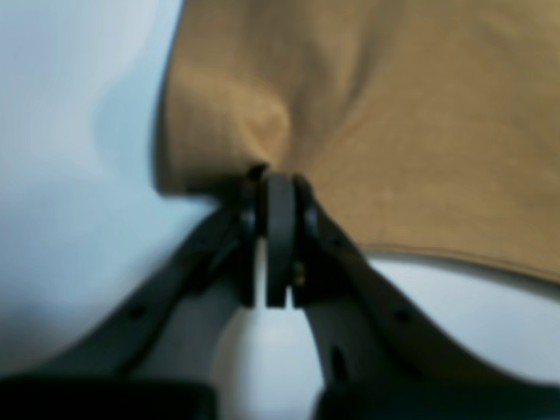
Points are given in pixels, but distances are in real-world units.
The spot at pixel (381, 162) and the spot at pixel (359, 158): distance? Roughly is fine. 1 centimetre
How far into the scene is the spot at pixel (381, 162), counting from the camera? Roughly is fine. 15 centimetres
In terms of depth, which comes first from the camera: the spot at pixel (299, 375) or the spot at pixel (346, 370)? The spot at pixel (346, 370)
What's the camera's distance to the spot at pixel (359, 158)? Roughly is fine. 15 centimetres
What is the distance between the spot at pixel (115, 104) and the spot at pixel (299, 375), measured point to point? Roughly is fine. 14 centimetres
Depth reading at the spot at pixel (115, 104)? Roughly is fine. 12 centimetres
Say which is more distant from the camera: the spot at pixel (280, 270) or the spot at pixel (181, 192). The spot at pixel (181, 192)
